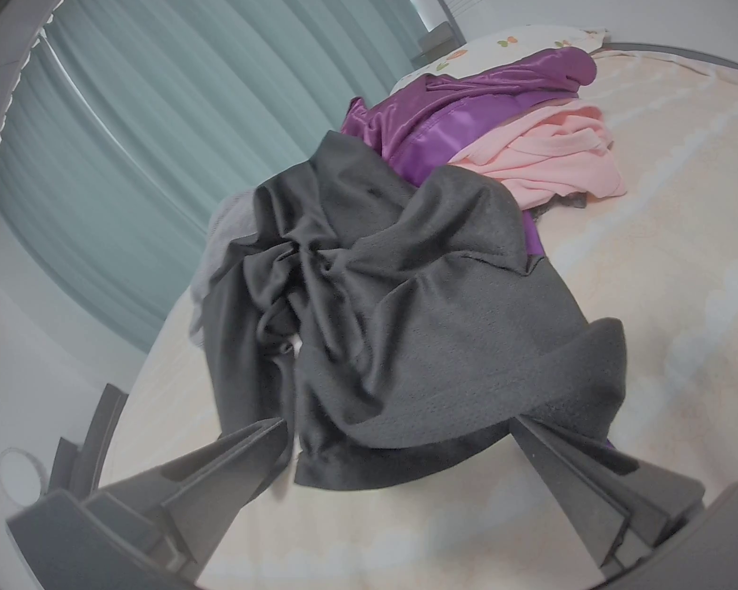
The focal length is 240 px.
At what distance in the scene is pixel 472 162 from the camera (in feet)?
0.500

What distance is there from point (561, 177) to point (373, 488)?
0.191m

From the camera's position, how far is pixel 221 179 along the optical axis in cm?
121.6

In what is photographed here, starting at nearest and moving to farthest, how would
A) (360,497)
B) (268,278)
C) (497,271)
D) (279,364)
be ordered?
1. (360,497)
2. (497,271)
3. (279,364)
4. (268,278)

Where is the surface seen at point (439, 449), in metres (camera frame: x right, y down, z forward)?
(0.028, 0.063, 0.086)

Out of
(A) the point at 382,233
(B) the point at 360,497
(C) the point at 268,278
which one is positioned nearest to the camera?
(B) the point at 360,497

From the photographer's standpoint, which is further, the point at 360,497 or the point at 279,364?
the point at 279,364

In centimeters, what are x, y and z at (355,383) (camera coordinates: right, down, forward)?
(-0.7, 4.3, 11.6)

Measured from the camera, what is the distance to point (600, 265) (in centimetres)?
8.7

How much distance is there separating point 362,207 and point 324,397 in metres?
0.128

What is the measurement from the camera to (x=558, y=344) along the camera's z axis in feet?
0.270

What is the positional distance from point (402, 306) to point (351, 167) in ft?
0.388

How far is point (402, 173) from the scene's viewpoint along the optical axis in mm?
187

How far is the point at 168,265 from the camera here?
4.823 ft

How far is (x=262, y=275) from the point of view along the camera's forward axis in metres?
0.217

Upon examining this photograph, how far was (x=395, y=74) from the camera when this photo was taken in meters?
1.002

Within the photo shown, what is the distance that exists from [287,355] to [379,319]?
0.326 feet

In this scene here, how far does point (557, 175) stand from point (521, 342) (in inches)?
4.13

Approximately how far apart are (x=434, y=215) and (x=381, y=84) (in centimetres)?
137.8

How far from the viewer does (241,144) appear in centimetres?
111.9

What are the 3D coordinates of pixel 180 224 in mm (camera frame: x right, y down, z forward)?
(-1200, -444, 1320)

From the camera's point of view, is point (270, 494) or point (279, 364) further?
point (279, 364)

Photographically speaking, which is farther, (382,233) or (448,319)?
(382,233)
